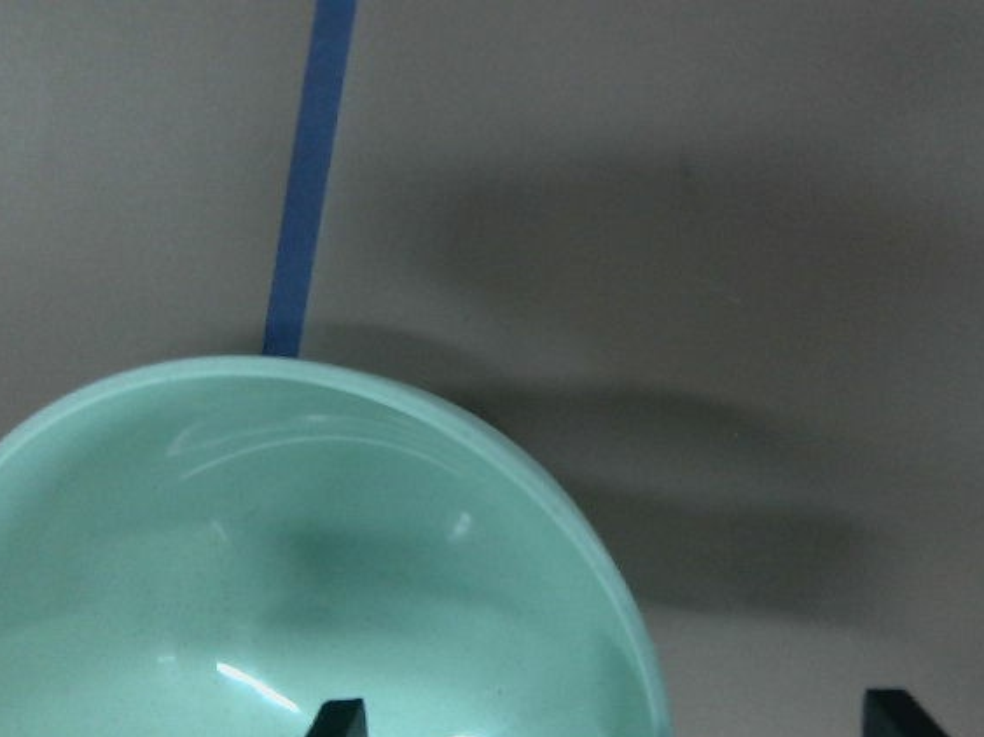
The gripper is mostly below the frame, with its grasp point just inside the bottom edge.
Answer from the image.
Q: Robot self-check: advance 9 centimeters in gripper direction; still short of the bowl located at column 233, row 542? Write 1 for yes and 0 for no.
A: 0
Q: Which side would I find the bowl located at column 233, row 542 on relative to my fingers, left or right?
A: left
